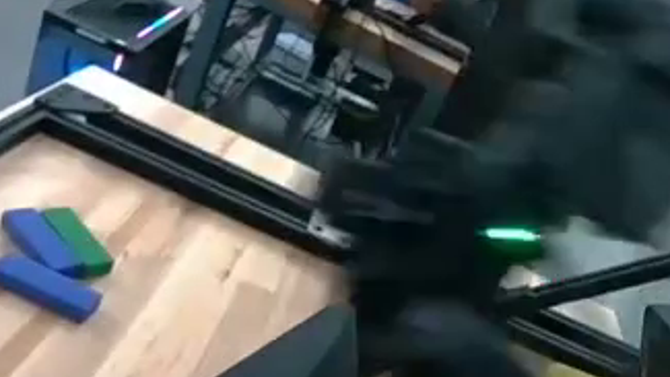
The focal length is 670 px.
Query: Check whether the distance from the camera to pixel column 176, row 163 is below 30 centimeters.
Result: no
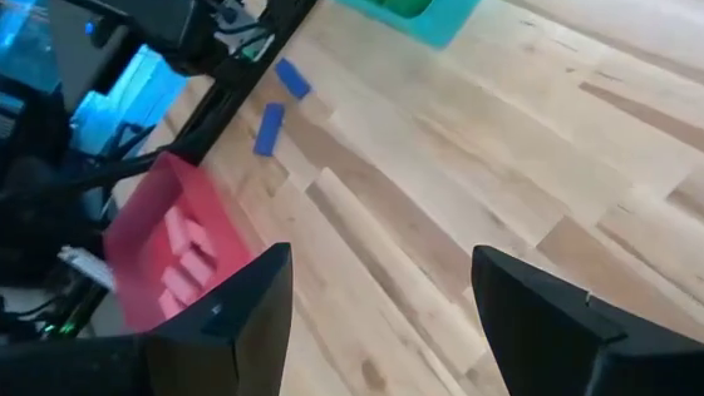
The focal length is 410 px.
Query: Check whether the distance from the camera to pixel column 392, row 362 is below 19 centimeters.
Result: no
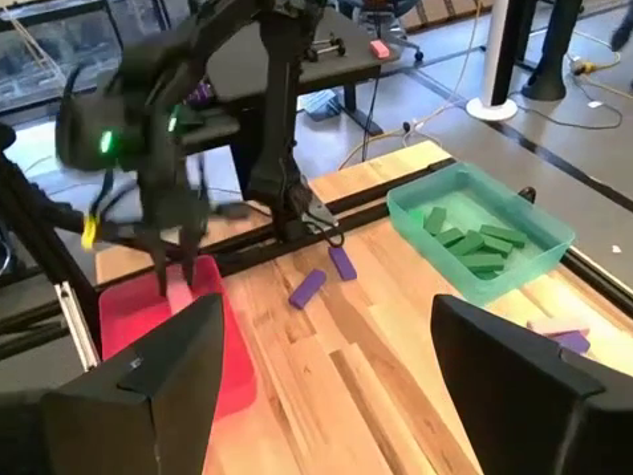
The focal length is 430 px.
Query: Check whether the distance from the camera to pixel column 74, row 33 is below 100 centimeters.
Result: no
